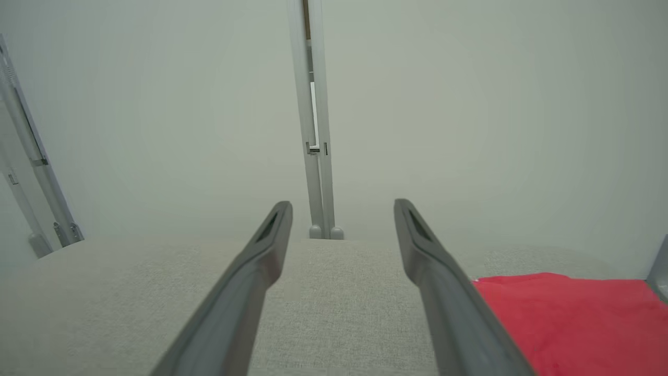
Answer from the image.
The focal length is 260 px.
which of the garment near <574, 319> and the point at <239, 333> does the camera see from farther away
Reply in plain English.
It's the garment near <574, 319>.
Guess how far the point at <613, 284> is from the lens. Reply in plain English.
Its depth is about 24.7cm.
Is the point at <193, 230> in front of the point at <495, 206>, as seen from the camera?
No.
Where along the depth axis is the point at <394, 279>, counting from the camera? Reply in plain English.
The camera is 36.7cm from the point at <394, 279>.
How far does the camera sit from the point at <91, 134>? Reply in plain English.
It's about 85.4cm away.
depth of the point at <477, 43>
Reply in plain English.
The point at <477, 43> sits about 58.1cm away.
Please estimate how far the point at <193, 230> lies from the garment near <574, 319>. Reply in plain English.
They're about 98.9cm apart.
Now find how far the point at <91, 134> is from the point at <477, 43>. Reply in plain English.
120.6cm or so.
